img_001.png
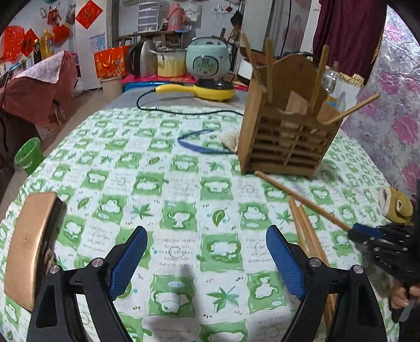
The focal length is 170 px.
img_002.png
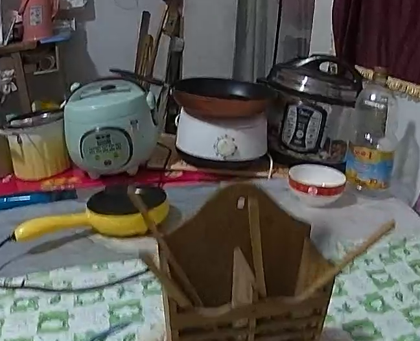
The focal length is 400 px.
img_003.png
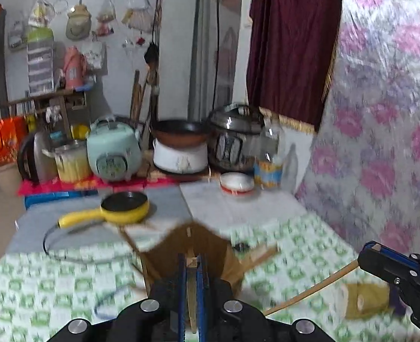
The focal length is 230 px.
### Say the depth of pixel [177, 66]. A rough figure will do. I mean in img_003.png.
About 2053 mm.

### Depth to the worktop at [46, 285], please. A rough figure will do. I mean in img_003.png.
About 365 mm.

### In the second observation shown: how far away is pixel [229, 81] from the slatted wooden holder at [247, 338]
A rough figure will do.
About 838 mm.

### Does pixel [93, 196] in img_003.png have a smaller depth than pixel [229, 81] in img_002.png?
Yes.

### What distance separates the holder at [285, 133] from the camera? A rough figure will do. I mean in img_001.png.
About 220 mm.

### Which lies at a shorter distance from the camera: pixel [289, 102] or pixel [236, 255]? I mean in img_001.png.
Pixel [236, 255].

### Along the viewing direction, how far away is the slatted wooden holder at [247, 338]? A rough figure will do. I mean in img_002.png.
About 324 mm.

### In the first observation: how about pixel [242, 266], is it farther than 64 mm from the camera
Yes.

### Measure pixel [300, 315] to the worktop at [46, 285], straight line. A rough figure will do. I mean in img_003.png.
About 539 mm.

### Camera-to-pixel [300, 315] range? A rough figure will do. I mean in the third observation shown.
About 365 mm.

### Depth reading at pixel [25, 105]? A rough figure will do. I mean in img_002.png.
About 1835 mm.

